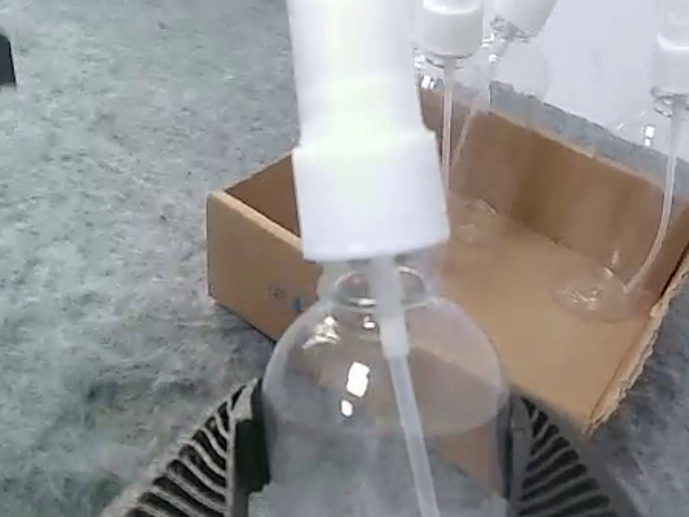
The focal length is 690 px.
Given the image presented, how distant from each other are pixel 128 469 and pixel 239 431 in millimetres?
134

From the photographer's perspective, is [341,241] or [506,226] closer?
[341,241]

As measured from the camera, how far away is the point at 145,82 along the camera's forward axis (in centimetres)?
42.2

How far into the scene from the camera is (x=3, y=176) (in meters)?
0.34

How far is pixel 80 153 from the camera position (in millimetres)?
364

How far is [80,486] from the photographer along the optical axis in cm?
22.9

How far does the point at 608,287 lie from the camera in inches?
12.76

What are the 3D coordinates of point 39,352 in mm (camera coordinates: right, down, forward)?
(-112, 35, 268)

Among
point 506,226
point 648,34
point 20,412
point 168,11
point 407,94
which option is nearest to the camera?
point 407,94

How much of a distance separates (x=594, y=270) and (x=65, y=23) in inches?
14.27

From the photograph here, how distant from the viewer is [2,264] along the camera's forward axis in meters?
0.30

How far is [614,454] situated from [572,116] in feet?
0.89

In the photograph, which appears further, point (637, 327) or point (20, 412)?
point (637, 327)

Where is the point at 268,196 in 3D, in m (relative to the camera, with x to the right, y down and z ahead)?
(-0.031, -0.025, 0.290)

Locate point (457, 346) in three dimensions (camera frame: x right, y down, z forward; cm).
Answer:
(1.9, 1.5, 11.7)

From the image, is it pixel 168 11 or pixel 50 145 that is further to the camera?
pixel 168 11

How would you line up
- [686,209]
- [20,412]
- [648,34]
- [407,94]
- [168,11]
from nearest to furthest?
[407,94]
[20,412]
[686,209]
[648,34]
[168,11]

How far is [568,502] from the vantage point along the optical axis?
95 mm

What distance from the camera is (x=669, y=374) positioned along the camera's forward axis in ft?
0.94

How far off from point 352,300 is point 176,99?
1.077 feet

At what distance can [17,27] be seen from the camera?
1.496ft

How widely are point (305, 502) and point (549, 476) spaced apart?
44 mm
